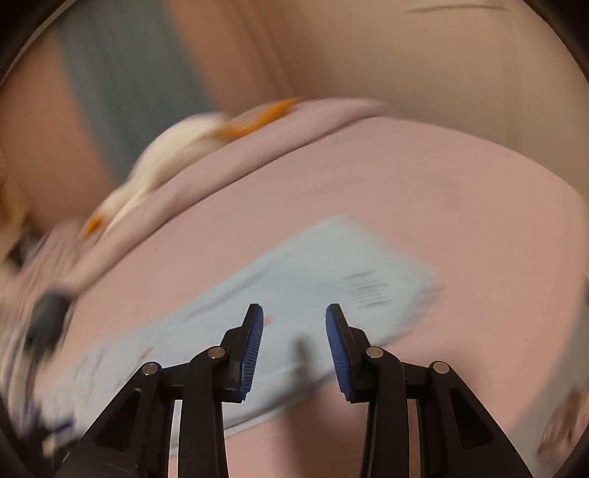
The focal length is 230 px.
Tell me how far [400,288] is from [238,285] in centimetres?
19.5

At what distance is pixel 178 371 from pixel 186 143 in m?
0.742

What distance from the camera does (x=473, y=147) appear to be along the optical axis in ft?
1.018

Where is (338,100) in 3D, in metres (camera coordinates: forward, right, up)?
(0.642, 0.148, 0.518)

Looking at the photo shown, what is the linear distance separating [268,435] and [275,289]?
0.160 m

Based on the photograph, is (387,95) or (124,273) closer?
(124,273)

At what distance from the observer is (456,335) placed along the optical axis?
5.67 inches

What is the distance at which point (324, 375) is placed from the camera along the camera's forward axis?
6.64 inches

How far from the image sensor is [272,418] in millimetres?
153

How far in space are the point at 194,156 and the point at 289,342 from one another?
2.205 feet

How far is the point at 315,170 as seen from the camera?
1.467 ft

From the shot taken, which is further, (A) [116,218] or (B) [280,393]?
(A) [116,218]

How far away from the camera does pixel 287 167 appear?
51.6 centimetres

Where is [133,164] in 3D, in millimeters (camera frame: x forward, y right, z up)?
(1016, -952, 516)

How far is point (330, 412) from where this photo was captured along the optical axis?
0.144 metres

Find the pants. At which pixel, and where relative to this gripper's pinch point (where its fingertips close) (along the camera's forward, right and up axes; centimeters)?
(295, 287), offset (12.0, -0.1, -0.3)

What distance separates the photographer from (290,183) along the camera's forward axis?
44.7cm

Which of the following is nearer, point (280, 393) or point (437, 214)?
point (280, 393)
